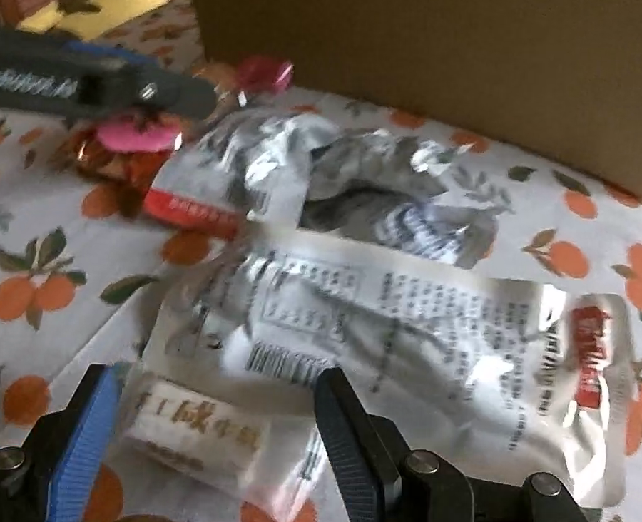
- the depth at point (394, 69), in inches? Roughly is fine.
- 9 in
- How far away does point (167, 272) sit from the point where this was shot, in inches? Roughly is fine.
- 7 in
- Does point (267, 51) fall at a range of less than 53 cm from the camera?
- yes
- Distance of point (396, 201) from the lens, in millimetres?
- 166 mm
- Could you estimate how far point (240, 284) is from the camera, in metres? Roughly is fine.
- 0.14 m
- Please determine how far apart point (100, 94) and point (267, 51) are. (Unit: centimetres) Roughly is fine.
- 17 cm
